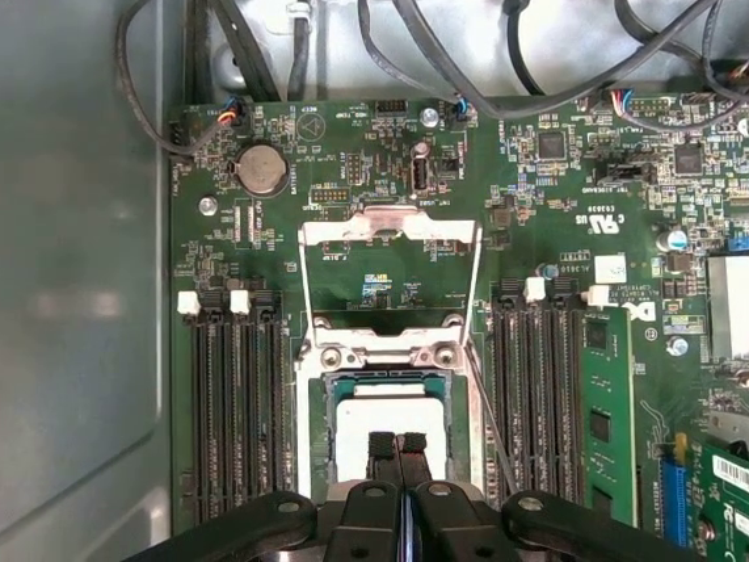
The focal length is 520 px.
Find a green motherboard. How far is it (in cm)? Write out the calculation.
Position in the image: (600, 217)
Edge pixels: (171, 328), (711, 328)
Apparent size = 711 - 171 = 540 px
Physical size ≈ 22.5 cm
Depth = focal length · physical size / apparent size = 520 · 22.5 / 540 = 21.7 cm
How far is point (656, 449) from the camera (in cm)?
21.3
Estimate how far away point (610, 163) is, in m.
0.22
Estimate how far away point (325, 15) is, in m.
0.24
